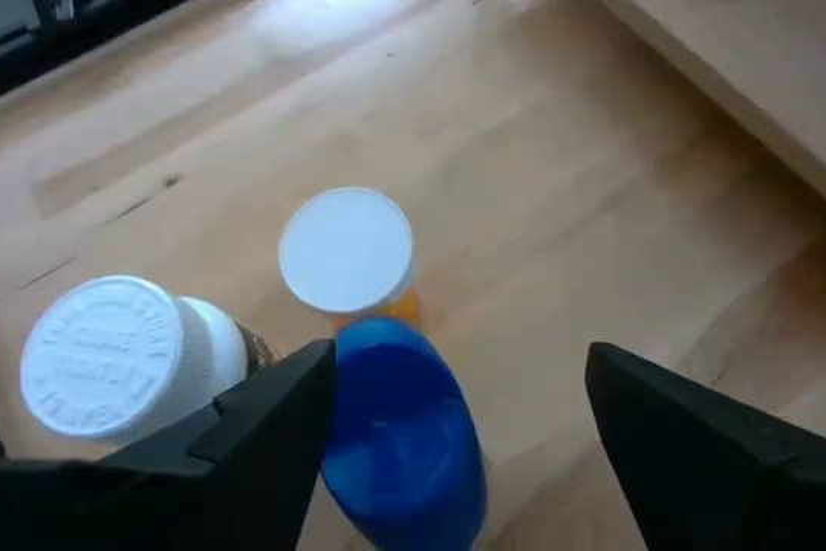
If the photo were rotated 180 degrees, which side of the white-capped orange bottle at (347, 253) would the white bottle at (110, 354) be on, left or right?
A. left
B. right
B. right
If the image is revealed gradually from the bottom up, which of the blue-capped bottle at (401, 436) or the white-capped orange bottle at (347, 253) appears first?
A. the blue-capped bottle
B. the white-capped orange bottle
A. the blue-capped bottle
Relative to the white bottle at (110, 354), is steering to the left a move away from or toward it?
A. away from
B. toward
B. toward
